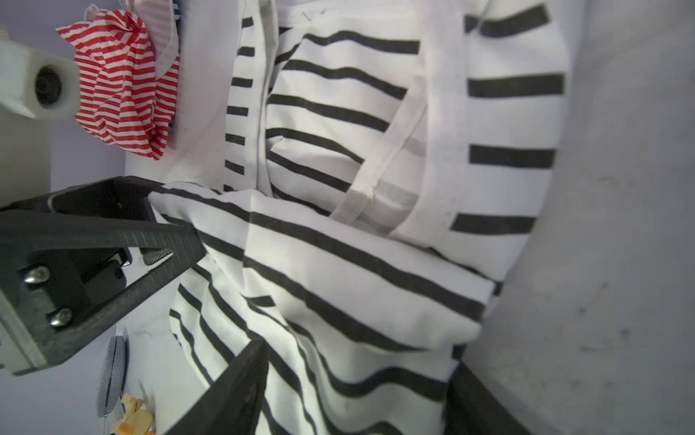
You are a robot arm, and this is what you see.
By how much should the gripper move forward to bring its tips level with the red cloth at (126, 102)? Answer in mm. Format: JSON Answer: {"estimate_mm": 217}
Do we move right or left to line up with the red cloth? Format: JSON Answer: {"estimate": "left"}
